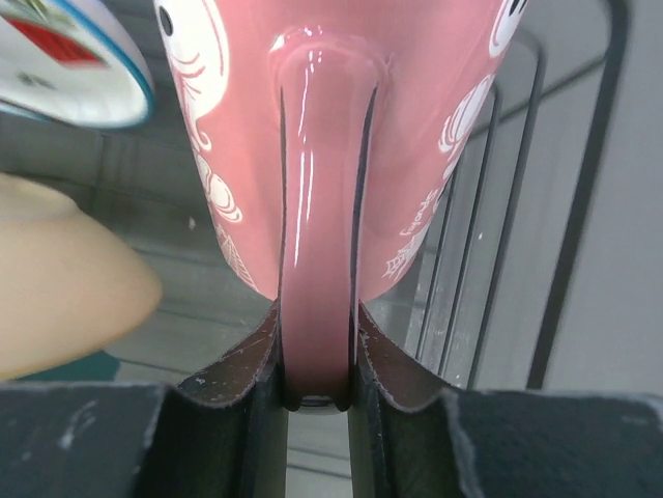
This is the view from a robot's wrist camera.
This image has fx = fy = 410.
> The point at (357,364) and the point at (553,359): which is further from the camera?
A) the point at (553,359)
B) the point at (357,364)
A)
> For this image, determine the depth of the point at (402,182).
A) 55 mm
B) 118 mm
B)
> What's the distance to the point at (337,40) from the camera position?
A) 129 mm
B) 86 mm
B)
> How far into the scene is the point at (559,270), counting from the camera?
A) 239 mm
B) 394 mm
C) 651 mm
A)
